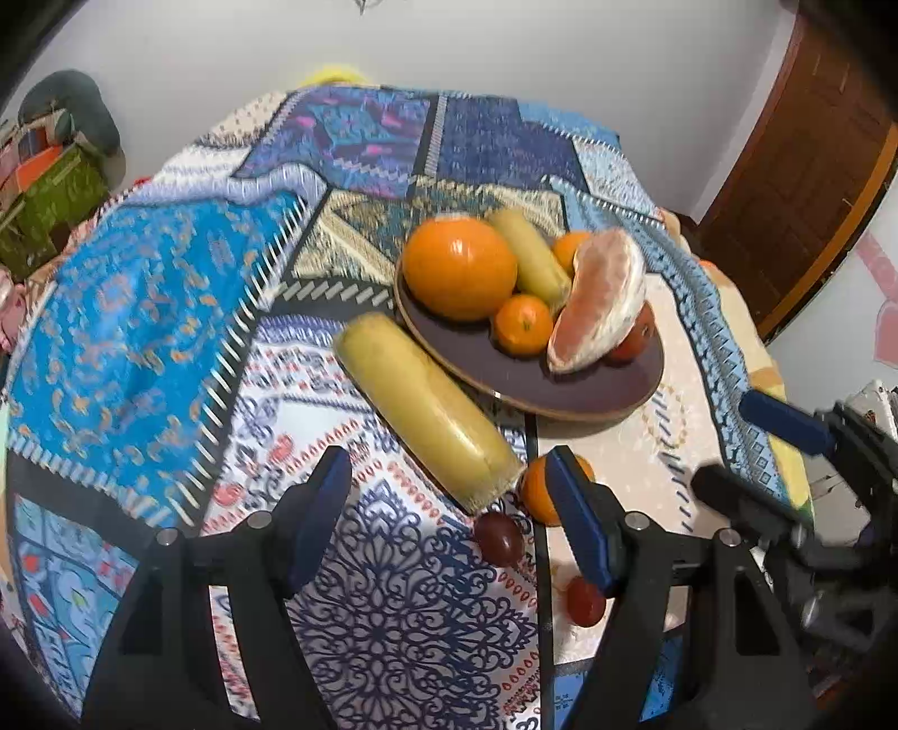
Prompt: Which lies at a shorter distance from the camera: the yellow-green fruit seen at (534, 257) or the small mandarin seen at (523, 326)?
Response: small mandarin

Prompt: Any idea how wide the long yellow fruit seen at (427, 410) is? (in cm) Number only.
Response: 3.7

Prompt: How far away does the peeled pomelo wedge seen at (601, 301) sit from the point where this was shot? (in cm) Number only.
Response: 17.1

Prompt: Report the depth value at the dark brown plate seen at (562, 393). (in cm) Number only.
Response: 18.4

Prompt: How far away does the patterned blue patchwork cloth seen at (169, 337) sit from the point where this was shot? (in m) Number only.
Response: 0.163

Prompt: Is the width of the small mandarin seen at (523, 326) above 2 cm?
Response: Yes

